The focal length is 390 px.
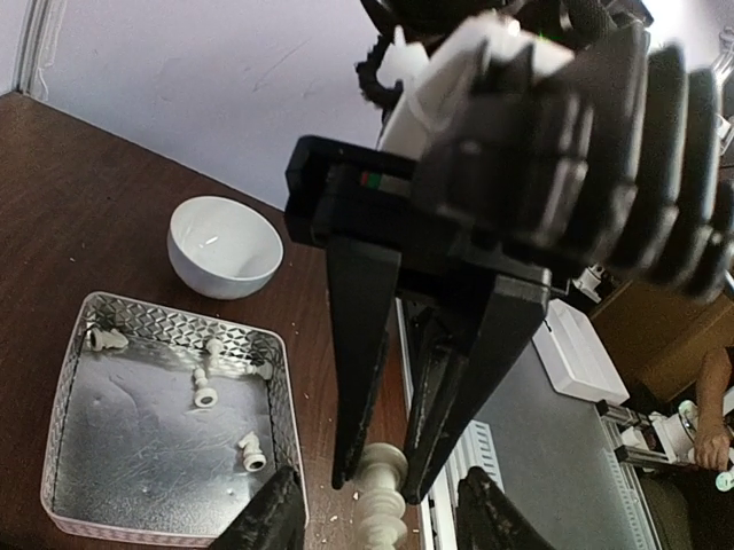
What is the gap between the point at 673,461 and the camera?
64.9 cm

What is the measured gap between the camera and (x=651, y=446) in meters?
0.706

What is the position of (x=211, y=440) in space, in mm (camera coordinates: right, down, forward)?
(-130, 120, 266)

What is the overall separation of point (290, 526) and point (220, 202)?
36.1cm

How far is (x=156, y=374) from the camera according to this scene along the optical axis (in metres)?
0.275

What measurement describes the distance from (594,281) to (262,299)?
116.3cm

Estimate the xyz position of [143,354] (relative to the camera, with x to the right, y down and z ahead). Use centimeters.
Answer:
(-19.5, 5.7, 27.9)

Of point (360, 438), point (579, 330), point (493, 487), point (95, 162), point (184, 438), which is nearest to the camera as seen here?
point (493, 487)

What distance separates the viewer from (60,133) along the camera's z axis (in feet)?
1.239

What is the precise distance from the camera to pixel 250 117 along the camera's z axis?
0.522 metres

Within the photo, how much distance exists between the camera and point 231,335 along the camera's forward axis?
1.017ft

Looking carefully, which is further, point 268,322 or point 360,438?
point 268,322

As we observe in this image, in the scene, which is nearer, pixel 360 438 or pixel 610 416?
pixel 360 438

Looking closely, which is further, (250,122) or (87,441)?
(250,122)

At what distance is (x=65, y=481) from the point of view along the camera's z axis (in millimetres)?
176

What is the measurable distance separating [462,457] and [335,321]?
37.0 centimetres

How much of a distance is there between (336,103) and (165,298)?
365 mm

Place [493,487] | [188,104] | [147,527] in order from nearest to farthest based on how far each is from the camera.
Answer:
[493,487]
[147,527]
[188,104]

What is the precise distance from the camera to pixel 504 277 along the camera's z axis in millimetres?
101

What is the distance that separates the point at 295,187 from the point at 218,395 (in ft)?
0.822

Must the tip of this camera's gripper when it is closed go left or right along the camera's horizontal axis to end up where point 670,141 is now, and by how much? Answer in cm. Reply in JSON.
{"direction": "right", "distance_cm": 2.6}

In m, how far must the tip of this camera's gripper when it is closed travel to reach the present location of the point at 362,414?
0.021

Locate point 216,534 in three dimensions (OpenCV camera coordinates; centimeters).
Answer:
(-11.3, 17.3, 21.5)

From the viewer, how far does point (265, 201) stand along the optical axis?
2.014 feet

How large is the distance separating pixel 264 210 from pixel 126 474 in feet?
1.347

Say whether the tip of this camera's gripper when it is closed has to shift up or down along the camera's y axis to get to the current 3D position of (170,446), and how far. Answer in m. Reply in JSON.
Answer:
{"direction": "down", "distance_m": 0.066}

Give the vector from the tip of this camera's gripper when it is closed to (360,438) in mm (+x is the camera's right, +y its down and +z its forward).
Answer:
(-6, -8, 15)
